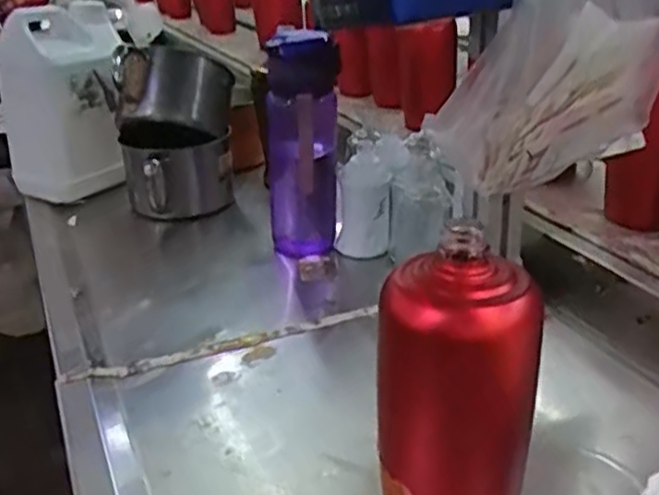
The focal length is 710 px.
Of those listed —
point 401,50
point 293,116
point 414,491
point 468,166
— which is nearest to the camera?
point 414,491

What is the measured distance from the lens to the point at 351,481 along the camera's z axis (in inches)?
17.82

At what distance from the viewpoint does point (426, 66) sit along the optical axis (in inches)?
39.38

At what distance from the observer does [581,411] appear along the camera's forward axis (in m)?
0.70

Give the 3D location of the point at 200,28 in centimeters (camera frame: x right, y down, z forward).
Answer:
(-34.7, -59.0, 190.3)

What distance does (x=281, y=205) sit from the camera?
29.35 inches

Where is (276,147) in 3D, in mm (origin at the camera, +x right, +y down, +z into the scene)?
(-55, -104, 737)

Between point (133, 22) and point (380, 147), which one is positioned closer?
point (380, 147)

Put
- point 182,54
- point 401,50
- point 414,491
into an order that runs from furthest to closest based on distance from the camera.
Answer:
point 401,50 → point 182,54 → point 414,491

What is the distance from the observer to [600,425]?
0.70 m

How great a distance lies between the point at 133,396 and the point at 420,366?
0.27m

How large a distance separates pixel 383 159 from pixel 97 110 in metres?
0.37

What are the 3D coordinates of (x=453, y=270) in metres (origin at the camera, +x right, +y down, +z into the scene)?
(0.061, 0.011, 0.350)

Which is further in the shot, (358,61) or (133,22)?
(133,22)

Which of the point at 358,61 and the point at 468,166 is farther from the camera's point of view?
the point at 358,61

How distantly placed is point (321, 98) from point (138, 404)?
0.34m

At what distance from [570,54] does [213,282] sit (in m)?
0.43

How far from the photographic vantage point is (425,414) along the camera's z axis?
36.5 cm

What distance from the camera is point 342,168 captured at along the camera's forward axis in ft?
2.39

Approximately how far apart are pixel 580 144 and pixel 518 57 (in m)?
0.11

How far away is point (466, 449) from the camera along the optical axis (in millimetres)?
366

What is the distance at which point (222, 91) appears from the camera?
838 millimetres

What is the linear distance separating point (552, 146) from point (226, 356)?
12.22 inches
